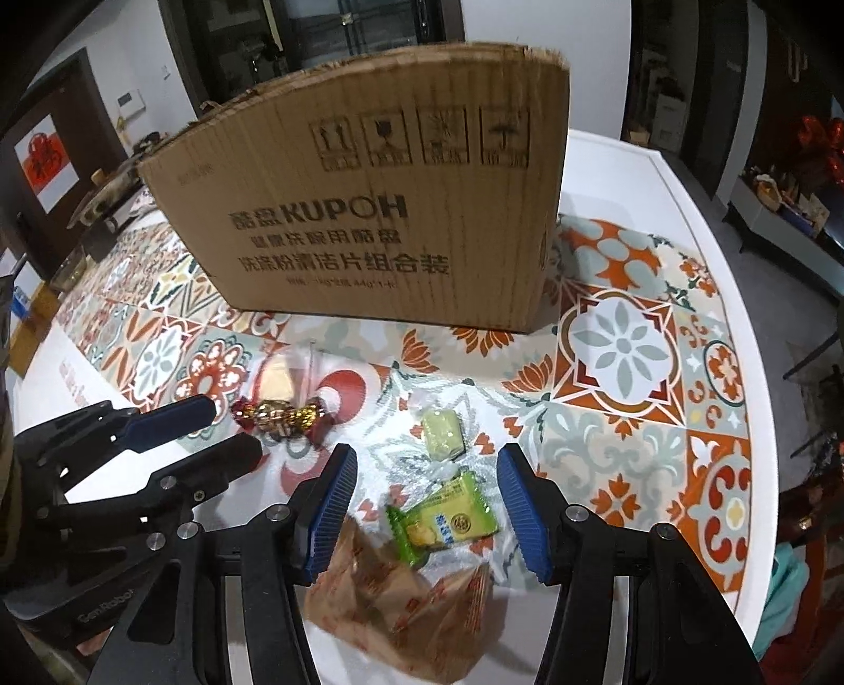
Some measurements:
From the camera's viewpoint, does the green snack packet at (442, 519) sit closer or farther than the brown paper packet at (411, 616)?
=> farther
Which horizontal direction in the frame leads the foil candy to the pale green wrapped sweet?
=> right
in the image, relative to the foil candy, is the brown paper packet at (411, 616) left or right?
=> right
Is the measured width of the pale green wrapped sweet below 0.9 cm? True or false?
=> false
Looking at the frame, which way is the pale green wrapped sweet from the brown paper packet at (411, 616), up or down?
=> up
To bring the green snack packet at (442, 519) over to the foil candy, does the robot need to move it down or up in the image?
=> up
